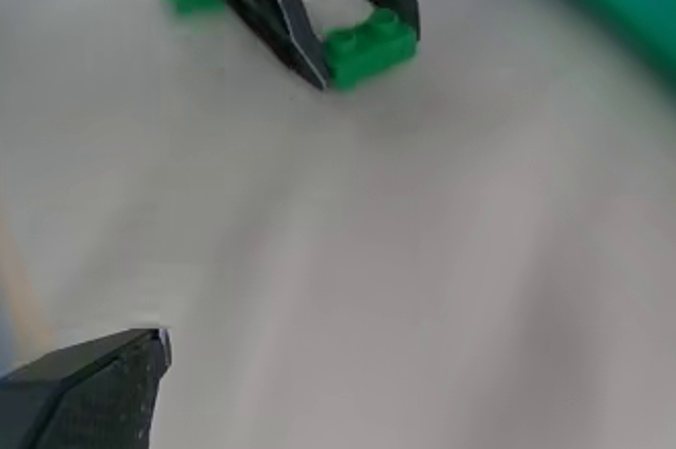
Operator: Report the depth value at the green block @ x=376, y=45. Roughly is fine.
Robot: 0.26 m.
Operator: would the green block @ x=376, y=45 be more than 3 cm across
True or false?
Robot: False.
